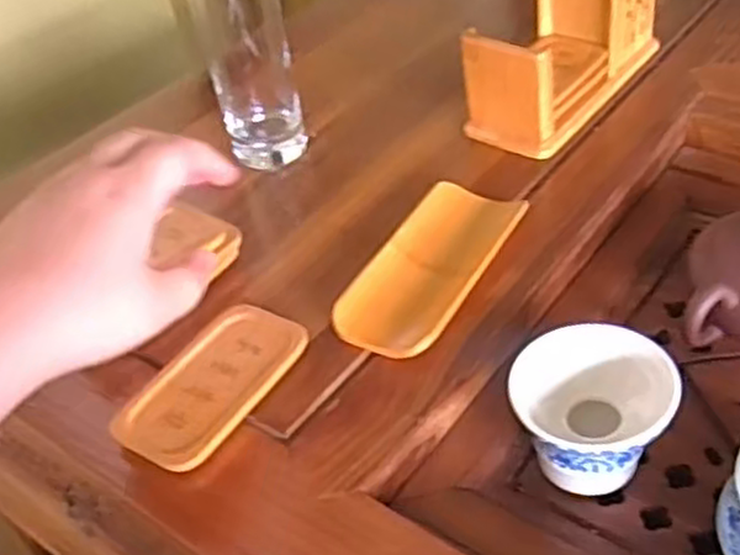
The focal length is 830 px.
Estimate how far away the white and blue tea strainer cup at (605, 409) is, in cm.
44.4
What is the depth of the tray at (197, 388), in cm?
46.0
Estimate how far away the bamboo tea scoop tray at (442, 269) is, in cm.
51.9
